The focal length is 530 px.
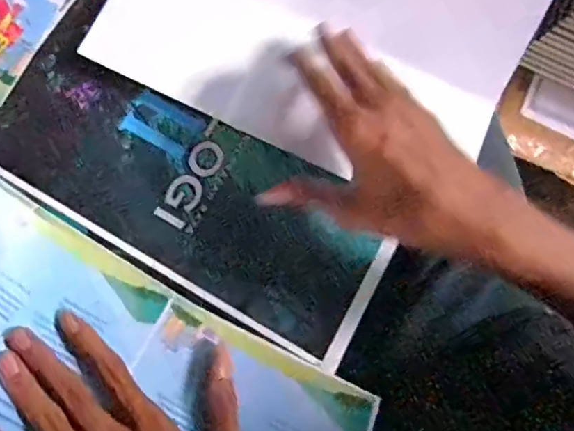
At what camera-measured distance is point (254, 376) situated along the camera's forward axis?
0.369m

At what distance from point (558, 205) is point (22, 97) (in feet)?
3.532

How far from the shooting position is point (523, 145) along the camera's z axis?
1108 millimetres

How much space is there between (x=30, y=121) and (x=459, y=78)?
329 mm

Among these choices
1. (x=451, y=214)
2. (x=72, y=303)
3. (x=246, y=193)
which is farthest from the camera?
(x=246, y=193)

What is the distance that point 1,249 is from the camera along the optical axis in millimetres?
349

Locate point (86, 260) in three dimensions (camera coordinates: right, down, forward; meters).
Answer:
(-0.141, 0.031, 0.370)

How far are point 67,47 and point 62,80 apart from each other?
0.026 m

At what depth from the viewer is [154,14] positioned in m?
0.394

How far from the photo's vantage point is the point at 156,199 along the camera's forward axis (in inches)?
15.29

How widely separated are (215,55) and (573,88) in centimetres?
101.9

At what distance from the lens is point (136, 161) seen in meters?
0.390

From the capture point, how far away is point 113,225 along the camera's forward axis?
1.252ft

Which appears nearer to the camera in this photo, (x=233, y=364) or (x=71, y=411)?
(x=71, y=411)

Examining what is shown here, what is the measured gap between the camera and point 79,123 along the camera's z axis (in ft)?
1.274

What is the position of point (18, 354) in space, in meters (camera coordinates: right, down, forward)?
(-0.163, 0.083, 0.323)

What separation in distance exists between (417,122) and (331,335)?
16.8 cm

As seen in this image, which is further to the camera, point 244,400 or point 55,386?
point 244,400

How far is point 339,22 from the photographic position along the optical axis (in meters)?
0.407

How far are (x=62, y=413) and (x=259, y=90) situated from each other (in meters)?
0.246

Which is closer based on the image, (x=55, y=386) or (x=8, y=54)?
(x=55, y=386)

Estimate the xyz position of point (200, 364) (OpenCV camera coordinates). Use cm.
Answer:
(-5.9, 9.8, 36.6)

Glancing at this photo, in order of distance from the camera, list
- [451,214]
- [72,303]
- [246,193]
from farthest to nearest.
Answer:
[246,193]
[72,303]
[451,214]
